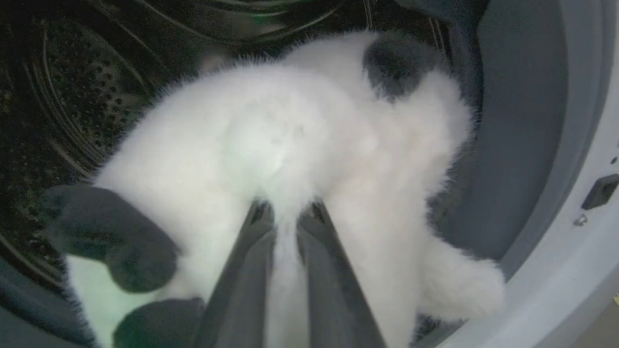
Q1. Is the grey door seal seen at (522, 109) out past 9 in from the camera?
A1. No

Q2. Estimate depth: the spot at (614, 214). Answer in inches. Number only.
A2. 7.8

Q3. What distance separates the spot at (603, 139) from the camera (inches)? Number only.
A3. 6.8

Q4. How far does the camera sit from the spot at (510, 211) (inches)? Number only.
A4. 6.9

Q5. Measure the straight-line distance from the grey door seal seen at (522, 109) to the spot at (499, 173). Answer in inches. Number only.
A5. 1.6

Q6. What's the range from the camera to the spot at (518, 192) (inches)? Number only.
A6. 6.6

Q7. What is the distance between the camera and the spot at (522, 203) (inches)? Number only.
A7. 6.7

